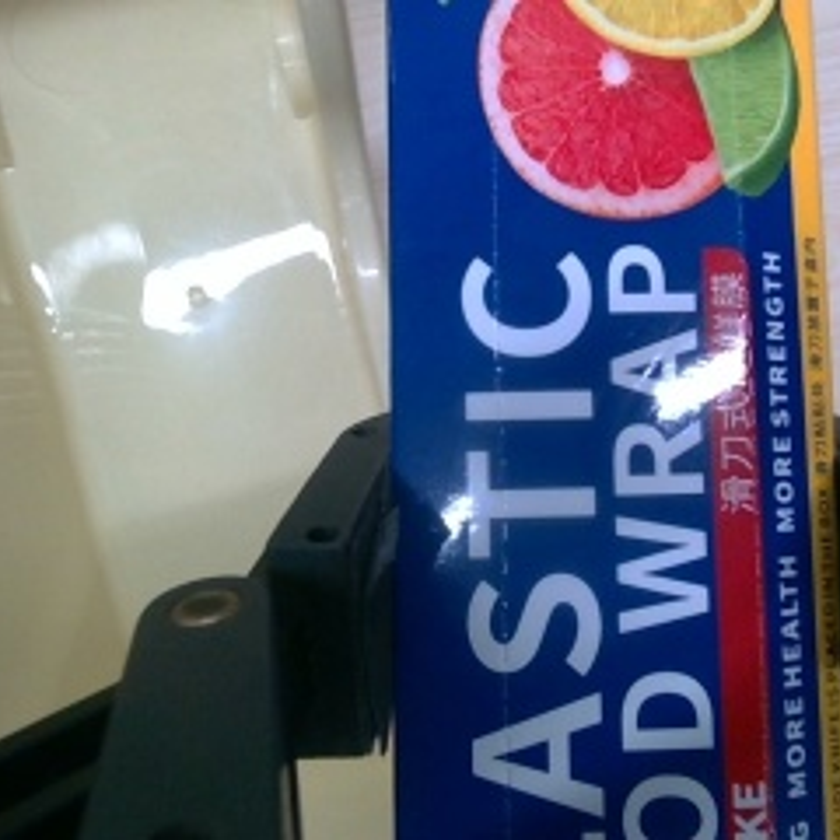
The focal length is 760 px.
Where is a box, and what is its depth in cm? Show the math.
Pixel: (621, 691)
Opposite edges: (396, 421), (826, 416)
Apparent size = √((826 - 396)² + (421 - 416)²) = 430 px
Physical size ≈ 4.9 cm
Depth = focal length · physical size / apparent size = 760 · 4.9 / 430 = 8.7 cm
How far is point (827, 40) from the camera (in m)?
0.393
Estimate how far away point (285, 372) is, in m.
0.356
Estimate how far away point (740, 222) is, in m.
0.089
